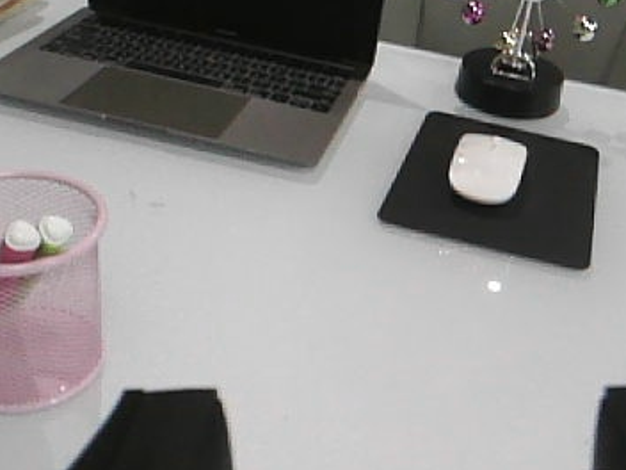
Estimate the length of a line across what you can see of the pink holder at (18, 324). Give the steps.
Physical span ≈ 12.4 cm
Opposite edges: (8, 173), (8, 410)
Span in pixels = 410 - 173 = 237 px
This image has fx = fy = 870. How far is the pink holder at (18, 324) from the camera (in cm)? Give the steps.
Distance = focal length · physical span / span in pixels = 870 · 12.4 / 237 = 45.5 cm
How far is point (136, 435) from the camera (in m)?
0.10
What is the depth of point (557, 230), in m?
0.68
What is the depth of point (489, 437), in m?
0.49
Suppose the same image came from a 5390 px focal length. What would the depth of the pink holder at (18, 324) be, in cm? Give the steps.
Distance = focal length · physical span / span in pixels = 5390 · 12.4 / 237 = 282.0 cm
